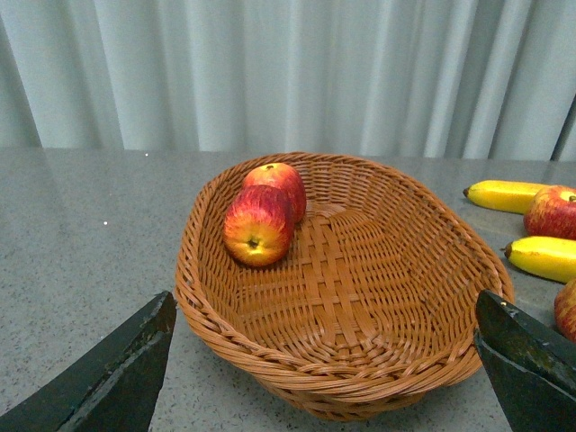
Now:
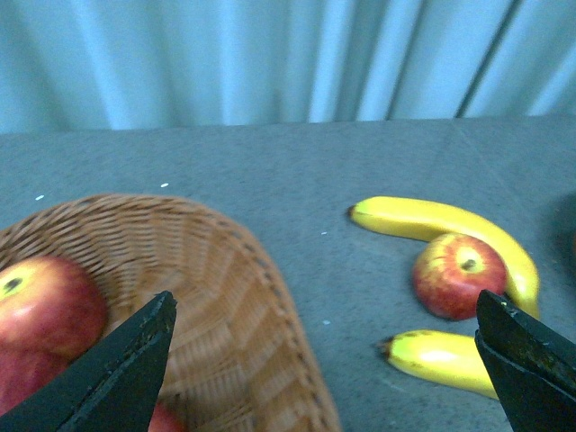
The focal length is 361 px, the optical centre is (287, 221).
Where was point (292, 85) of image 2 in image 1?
[411, 130]
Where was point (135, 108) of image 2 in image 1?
[302, 139]
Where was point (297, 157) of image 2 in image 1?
[418, 172]
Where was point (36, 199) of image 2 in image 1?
hidden
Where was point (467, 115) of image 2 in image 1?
[562, 159]
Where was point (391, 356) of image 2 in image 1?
[513, 251]
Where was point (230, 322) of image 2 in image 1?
[384, 229]
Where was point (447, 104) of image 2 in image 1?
[542, 149]
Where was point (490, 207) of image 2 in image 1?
out of view
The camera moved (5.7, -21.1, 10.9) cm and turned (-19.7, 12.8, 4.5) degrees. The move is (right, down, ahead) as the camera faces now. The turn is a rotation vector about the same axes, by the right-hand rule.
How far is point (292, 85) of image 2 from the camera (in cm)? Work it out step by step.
Match in image 1: (411, 130)
Lens distortion: small
Corrected for the turn = (411, 130) rotated by (19.7, -12.8, -4.5) degrees = (325, -20)
Parallax in y = -20 - 85 = -105 px
Pixels from centre = -20 - 221 = -241 px
Depth = (focal length * move down - pixels from centre * move ahead) / parallax = (361 * (-21.1) - (-241) * 10.9) / (-105) = (-7617.1 - (-2626.9)) / (-105) = -4990.2 / (-105) = 47.5 cm
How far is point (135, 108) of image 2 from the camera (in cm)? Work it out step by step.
Match in image 1: (302, 139)
Lens distortion: small
Corrected for the turn = (302, 139) rotated by (19.7, -12.8, -4.5) degrees = (202, -10)
Parallax in y = -10 - 108 = -118 px
Pixels from centre = -10 - 221 = -231 px
Depth = (focal length * move down - pixels from centre * move ahead) / parallax = (361 * (-21.1) - (-231) * 10.9) / (-118) = (-7617.1 - (-2517.9)) / (-118) = -5099.2 / (-118) = 43.2 cm
